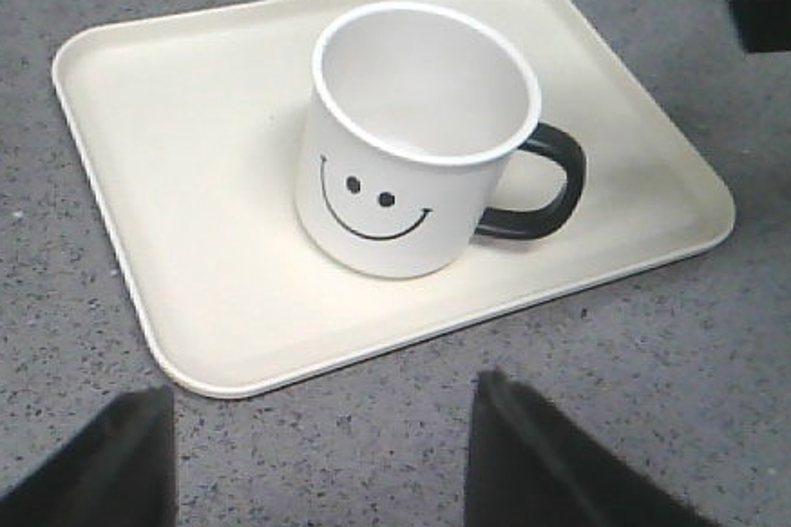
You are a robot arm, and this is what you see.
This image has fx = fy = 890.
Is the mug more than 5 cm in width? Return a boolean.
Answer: True
